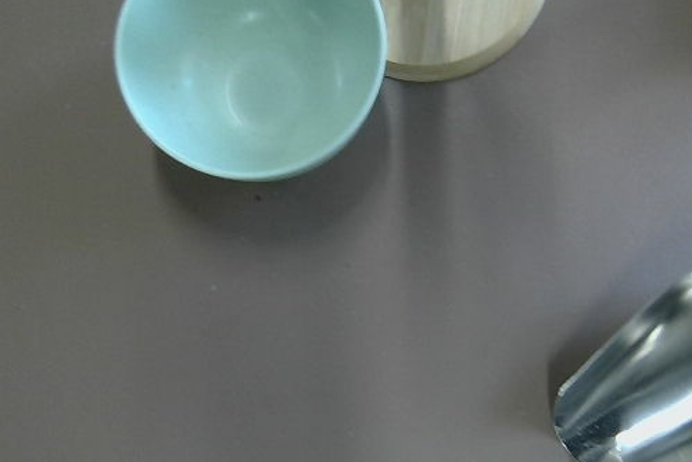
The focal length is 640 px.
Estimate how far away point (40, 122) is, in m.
0.372
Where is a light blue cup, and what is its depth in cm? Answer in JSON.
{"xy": [250, 79], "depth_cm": 36.5}
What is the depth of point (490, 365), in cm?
36.8
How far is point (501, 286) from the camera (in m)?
0.370
